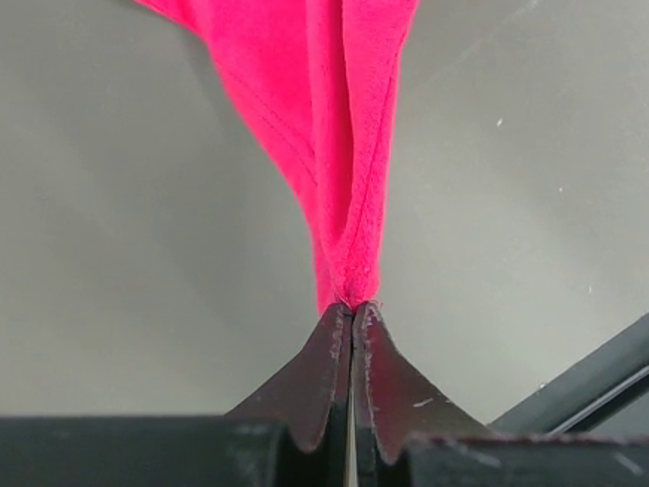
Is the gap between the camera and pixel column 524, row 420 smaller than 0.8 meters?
Yes.
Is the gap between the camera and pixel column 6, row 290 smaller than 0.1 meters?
No.
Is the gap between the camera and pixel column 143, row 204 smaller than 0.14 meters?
No.
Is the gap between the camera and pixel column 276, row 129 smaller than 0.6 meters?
Yes.
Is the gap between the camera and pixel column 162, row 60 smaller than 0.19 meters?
No.
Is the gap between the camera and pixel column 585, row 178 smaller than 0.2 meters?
No.
